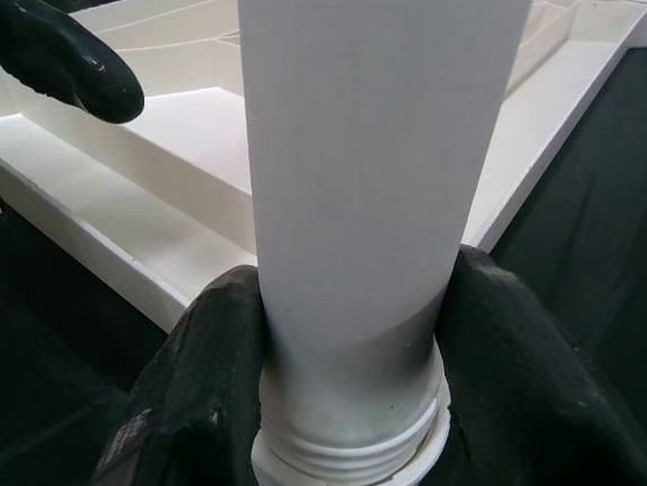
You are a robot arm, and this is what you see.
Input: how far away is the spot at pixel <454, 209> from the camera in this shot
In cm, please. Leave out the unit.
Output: 6.7
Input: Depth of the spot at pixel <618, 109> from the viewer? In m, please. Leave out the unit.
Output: 0.346
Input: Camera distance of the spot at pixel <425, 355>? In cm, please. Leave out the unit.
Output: 8.6
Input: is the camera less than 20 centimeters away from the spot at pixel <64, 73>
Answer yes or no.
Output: Yes.
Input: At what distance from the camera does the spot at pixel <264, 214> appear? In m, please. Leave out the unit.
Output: 0.071
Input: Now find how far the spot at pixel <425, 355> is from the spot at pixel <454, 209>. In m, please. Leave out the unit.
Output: 0.032
